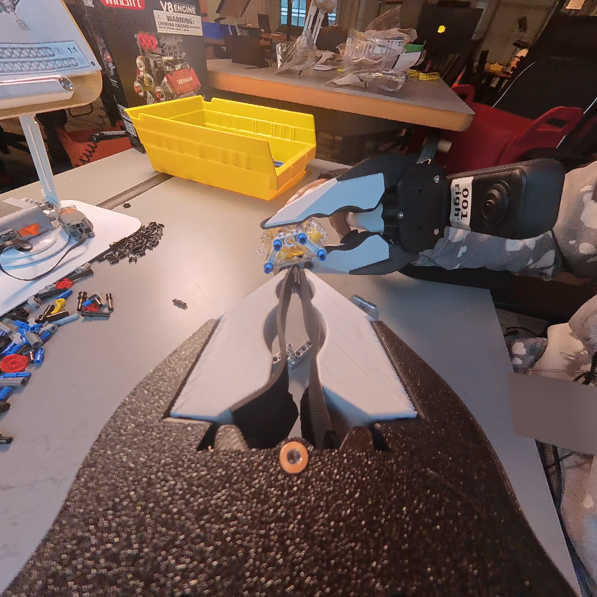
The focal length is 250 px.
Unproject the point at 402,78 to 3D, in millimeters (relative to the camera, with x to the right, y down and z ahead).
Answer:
(218, -460, 524)

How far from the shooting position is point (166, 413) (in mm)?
64

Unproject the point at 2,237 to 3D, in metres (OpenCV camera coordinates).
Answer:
(-0.334, -0.069, 0.283)

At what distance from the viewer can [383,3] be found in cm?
389.8

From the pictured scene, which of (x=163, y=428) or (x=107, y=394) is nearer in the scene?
(x=163, y=428)

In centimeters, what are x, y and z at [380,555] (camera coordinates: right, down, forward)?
(1.3, 4.1, 4.0)

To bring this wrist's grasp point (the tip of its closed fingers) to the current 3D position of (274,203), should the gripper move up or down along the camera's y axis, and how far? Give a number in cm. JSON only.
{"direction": "up", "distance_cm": 16.3}

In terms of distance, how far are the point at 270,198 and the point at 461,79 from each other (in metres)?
5.55

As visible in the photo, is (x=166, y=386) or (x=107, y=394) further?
(x=107, y=394)

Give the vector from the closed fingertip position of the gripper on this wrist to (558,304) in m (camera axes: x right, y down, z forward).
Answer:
(0.395, 0.024, 0.228)

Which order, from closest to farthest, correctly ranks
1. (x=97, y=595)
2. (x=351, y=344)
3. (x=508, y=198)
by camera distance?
(x=97, y=595) → (x=351, y=344) → (x=508, y=198)

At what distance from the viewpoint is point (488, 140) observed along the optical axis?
0.80 meters

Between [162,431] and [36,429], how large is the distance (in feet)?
0.71

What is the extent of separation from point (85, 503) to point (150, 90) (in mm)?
712

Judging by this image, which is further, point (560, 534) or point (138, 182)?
point (138, 182)

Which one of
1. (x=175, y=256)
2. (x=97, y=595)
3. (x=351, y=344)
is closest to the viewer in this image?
(x=97, y=595)

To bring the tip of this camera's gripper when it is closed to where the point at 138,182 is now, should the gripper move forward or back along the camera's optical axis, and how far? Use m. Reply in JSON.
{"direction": "forward", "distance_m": 0.322}

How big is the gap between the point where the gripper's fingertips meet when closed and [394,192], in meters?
0.12

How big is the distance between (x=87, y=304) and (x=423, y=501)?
32.6 cm

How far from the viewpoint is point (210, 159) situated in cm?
44.4

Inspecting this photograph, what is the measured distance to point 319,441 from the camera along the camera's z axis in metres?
0.19

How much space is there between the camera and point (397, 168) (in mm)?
200

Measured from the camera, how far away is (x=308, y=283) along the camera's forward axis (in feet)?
0.40

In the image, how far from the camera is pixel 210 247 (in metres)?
0.36

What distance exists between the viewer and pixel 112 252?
33.1 centimetres

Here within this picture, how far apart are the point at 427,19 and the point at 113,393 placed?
5917 mm

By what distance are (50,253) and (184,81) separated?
488 mm
